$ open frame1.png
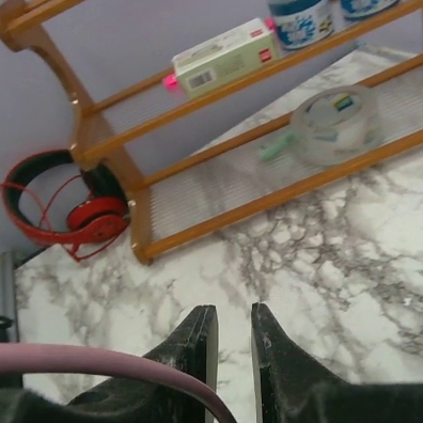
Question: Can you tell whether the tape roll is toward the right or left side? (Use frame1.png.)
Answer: Right

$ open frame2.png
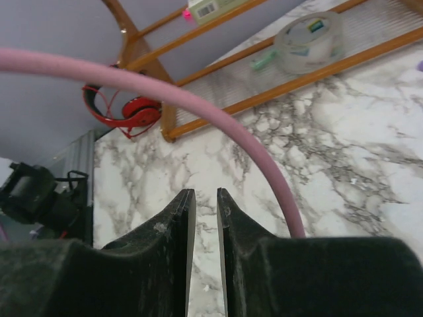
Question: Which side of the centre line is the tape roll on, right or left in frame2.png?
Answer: Right

